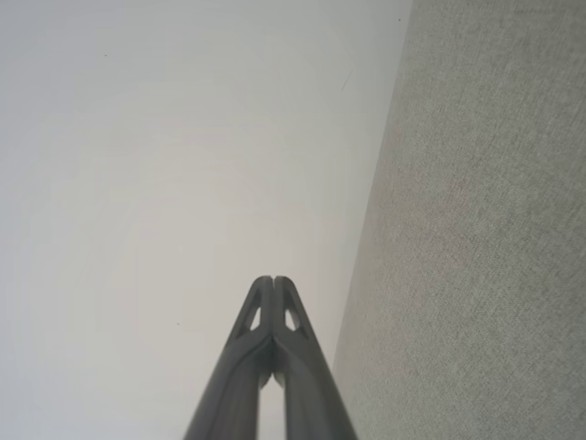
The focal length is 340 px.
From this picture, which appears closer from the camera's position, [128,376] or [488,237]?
[488,237]

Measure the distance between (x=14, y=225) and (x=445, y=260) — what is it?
58.9 cm

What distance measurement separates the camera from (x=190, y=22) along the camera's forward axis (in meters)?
0.43

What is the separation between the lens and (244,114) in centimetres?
48.9

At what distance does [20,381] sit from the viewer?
0.61 meters

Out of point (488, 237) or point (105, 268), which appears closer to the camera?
point (488, 237)

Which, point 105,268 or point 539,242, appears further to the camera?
point 105,268

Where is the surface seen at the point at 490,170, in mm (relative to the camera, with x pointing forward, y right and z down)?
(191, 107, -27)

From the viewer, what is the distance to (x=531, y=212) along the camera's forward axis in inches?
6.40

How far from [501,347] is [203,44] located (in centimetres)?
46.1

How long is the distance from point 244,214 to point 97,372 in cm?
44.4

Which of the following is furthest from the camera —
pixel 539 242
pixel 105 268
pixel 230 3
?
pixel 105 268

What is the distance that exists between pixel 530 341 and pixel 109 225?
1.764 ft

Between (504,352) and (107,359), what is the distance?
67.9 centimetres

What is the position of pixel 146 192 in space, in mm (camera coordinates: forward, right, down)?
(509, -225, -41)

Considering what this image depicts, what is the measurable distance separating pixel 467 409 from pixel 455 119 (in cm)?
18.0

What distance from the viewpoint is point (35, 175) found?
18.17 inches

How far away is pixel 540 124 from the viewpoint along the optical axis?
6.22 inches

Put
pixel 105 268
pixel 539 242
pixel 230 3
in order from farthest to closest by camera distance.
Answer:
1. pixel 105 268
2. pixel 230 3
3. pixel 539 242

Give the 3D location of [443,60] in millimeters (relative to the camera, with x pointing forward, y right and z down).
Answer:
(243, 104, -111)

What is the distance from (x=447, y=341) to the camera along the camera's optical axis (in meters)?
0.23

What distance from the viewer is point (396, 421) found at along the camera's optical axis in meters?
0.31

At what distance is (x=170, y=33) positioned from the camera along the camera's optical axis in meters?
0.43
